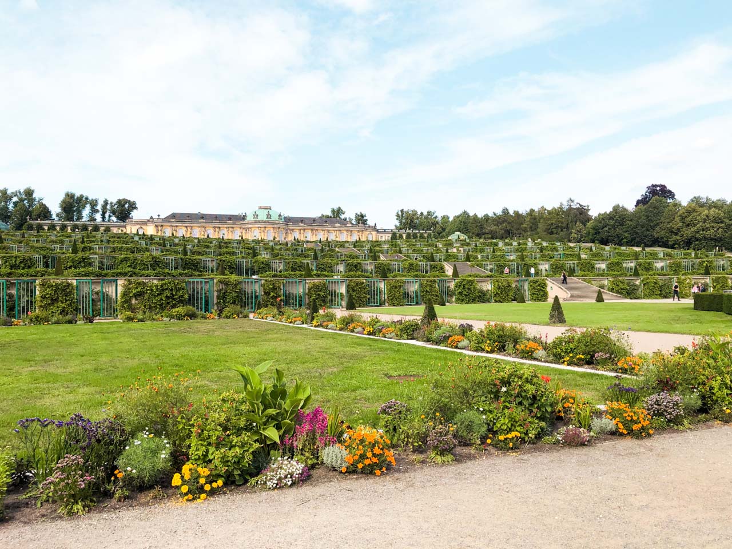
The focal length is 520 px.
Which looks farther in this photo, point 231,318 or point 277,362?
point 231,318

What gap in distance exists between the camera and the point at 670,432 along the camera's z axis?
6.59 m

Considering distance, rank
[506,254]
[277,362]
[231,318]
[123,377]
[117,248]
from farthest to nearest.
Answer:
[506,254] → [117,248] → [231,318] → [277,362] → [123,377]

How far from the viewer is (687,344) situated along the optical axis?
1234cm

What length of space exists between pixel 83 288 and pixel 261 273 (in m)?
15.8

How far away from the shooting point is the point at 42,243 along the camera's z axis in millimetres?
48344

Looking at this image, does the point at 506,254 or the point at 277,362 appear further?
the point at 506,254

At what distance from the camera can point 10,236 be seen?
2254 inches

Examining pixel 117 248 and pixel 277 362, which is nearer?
pixel 277 362

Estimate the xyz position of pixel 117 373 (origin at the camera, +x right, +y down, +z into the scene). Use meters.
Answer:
(-4.61, 1.84, 9.55)

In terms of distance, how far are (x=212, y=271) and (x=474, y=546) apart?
3703cm

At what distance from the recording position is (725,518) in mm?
4156

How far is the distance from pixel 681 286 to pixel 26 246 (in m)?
51.1

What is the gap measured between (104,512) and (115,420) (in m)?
1.01

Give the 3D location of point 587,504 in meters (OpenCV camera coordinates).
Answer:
(1.90, 1.97, 4.42)

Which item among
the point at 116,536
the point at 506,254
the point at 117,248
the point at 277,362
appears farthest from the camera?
the point at 506,254

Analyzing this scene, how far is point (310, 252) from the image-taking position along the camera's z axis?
48531mm

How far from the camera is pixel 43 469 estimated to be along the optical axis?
4586mm

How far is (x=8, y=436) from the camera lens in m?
5.84

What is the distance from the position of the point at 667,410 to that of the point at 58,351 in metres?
12.6

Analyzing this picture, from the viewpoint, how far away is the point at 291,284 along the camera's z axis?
1081 inches

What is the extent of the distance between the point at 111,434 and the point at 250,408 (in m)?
1.33

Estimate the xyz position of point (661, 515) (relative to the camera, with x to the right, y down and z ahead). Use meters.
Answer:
(2.41, 1.97, 4.20)
